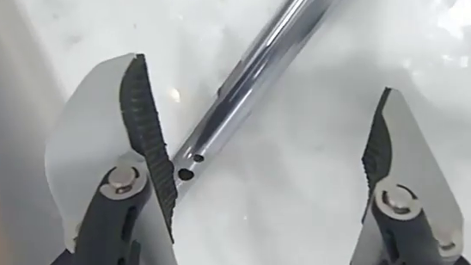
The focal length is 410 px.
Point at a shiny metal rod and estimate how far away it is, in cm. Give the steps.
Location: (296, 20)
Edges: (251, 43), (286, 68)
Size in pixels = sqrt((286 - 251)^2 + (68 - 43)^2) = 43 px
Real size ≈ 1.4 cm
Depth = focal length * real size / size in pixels = 410 * 1.4 / 43 = 13.3 cm
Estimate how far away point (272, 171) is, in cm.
15.5
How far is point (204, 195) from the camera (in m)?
0.17
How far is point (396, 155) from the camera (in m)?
0.10
